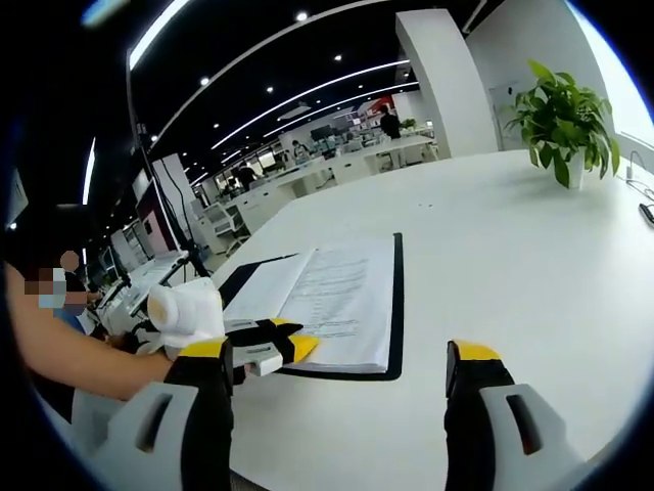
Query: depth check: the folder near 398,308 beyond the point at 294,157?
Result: No
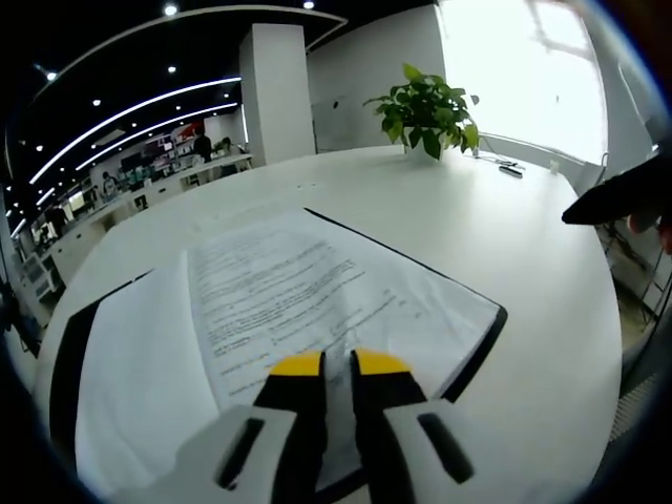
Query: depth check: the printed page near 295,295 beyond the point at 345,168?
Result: No
